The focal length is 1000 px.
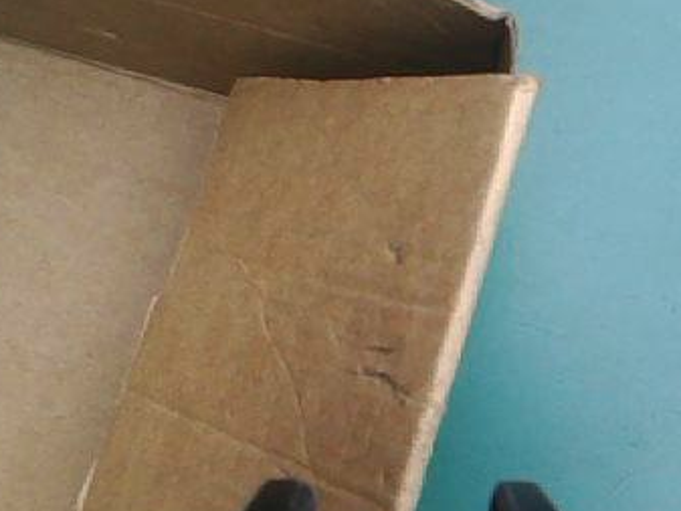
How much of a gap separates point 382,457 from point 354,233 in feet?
0.17

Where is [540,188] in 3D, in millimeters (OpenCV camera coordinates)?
(57, -19, 282)

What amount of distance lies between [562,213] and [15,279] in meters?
0.16

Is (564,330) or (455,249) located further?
(564,330)

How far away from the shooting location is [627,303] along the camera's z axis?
0.28m

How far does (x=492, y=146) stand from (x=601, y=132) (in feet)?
0.39

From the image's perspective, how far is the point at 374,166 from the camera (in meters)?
0.20

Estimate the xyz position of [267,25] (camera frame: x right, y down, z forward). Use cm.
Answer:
(-1.7, -5.3, 23.3)

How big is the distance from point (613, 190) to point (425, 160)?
11.2 cm

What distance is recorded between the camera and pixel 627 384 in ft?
0.90

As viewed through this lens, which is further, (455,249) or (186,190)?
(186,190)

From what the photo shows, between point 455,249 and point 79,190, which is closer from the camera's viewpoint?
point 455,249

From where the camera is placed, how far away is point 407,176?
0.622ft

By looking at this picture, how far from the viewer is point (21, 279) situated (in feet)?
0.96

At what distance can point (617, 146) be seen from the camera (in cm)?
28.2

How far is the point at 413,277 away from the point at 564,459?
120mm

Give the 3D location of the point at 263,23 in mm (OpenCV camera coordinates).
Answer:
(-17, -53, 233)

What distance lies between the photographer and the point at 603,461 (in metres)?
0.27

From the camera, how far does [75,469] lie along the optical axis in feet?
0.93

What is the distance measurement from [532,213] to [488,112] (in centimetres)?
10.8

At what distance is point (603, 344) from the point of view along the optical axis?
10.83 inches
